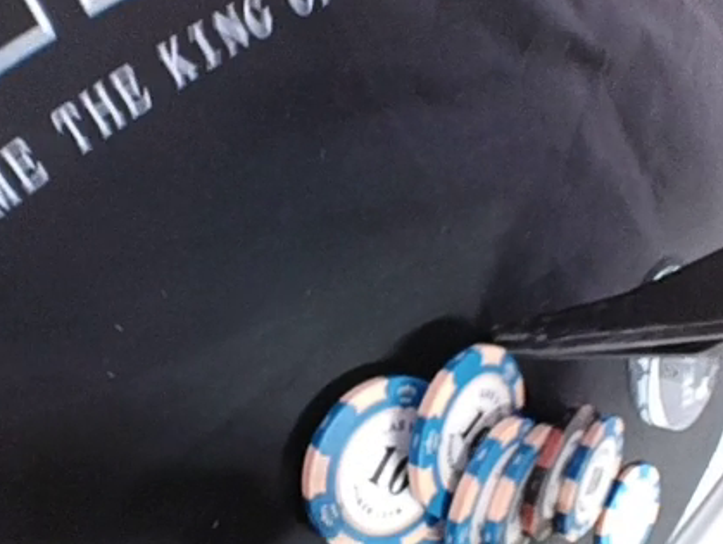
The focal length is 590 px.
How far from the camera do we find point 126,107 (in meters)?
0.088

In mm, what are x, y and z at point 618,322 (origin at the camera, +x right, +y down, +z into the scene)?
(51, 10, 109)

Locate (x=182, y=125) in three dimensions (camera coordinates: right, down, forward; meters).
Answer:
(-0.030, -0.025, 0.094)

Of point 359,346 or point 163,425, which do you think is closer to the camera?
point 163,425

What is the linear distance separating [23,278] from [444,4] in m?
0.104

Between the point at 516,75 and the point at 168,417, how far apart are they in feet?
0.368

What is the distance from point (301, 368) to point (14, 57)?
74 millimetres

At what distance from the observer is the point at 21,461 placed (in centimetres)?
7.9

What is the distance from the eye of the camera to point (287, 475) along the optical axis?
0.107m

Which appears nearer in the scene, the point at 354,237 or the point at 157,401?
the point at 157,401

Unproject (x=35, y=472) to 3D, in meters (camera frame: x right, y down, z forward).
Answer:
(-0.053, 0.031, 0.081)

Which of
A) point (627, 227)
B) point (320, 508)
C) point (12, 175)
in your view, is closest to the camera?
point (12, 175)

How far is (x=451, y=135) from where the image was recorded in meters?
0.127

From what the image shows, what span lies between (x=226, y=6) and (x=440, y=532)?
0.117 metres

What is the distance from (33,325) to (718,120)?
0.255 meters

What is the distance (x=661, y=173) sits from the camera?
0.183 meters

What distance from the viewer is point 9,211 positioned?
3.09 inches

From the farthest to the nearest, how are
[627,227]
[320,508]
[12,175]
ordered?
[627,227], [320,508], [12,175]

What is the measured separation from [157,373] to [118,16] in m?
0.060

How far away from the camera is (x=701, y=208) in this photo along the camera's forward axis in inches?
8.00

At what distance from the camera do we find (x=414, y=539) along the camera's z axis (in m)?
0.119

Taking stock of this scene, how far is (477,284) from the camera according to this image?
0.437 feet

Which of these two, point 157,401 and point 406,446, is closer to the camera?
point 157,401
